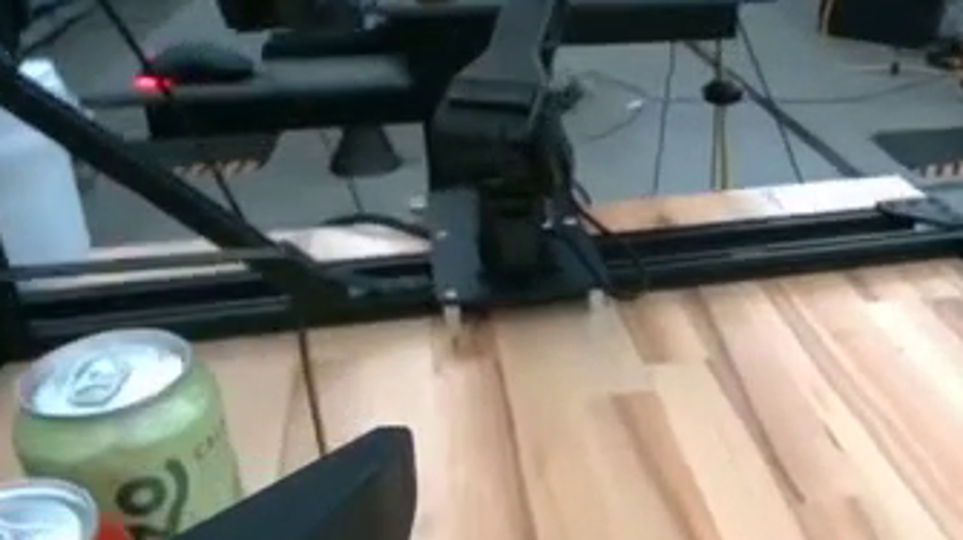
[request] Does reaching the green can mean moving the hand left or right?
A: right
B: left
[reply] B
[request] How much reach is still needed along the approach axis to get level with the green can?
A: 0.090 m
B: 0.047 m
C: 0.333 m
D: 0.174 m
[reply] D
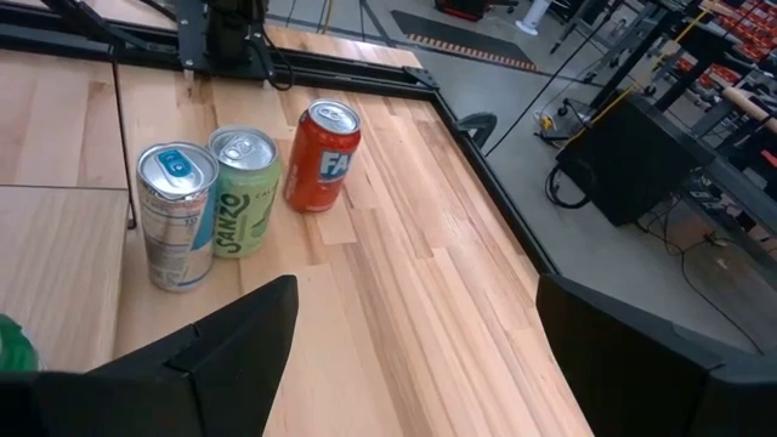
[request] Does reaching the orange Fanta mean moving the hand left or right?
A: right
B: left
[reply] B
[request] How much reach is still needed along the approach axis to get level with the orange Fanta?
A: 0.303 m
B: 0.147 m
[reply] A
